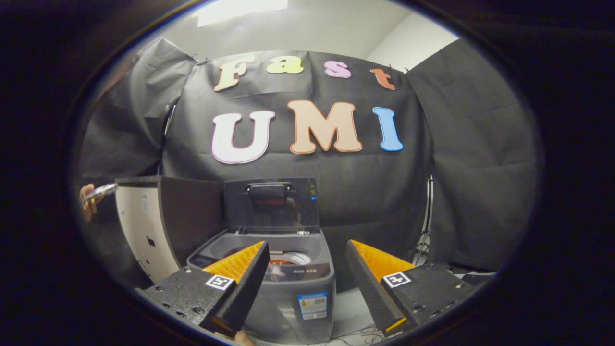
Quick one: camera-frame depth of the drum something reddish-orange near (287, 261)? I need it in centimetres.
47.9 cm.
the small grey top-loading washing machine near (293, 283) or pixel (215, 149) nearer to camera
The small grey top-loading washing machine near (293, 283).
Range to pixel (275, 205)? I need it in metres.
0.548 m.
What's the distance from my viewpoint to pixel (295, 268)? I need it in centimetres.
31.1 cm.
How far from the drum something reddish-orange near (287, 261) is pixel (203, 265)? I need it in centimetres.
29.4 cm.
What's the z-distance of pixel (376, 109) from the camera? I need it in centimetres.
75.4 cm.
